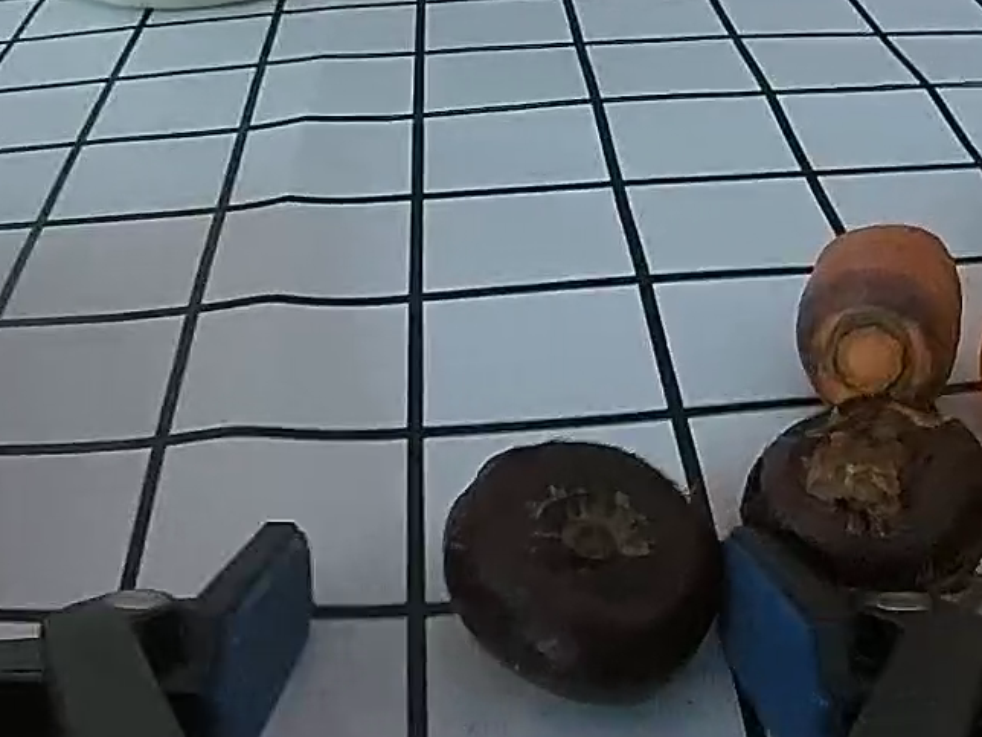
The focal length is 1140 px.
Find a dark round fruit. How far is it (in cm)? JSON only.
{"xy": [586, 568], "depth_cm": 14.5}
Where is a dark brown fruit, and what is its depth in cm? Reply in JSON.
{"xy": [882, 499], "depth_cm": 15.5}
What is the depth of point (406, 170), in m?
0.276
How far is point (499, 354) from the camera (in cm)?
21.9
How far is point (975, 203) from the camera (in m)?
0.256
